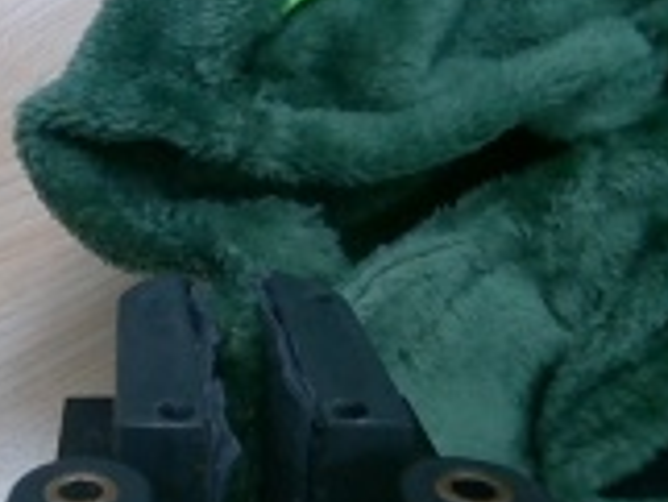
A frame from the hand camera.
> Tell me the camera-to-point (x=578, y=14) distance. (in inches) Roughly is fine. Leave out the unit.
6
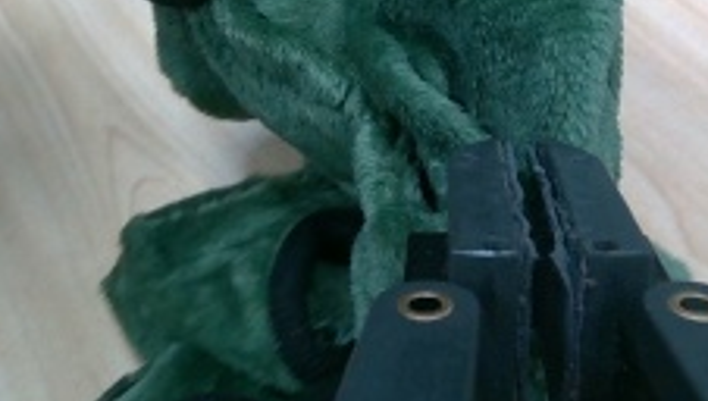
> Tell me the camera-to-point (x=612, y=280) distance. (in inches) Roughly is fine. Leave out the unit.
3
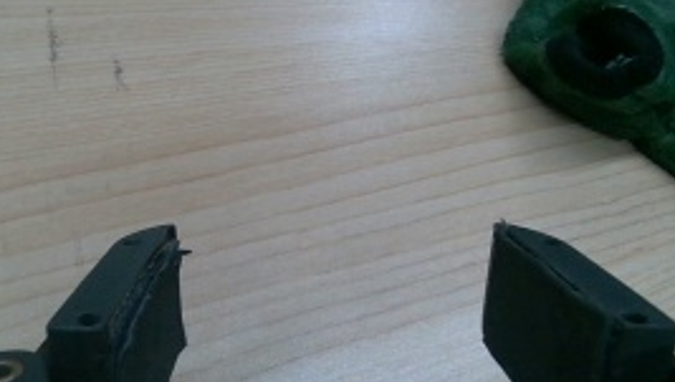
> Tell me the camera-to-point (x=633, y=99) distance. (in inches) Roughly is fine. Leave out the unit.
8
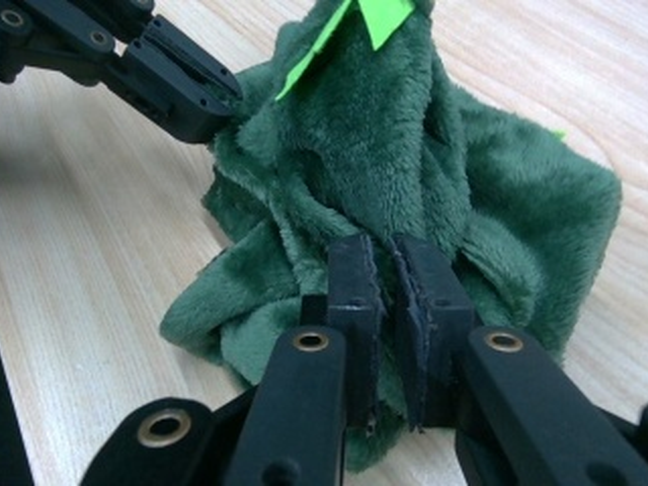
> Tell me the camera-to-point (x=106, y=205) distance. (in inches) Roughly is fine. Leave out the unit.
9
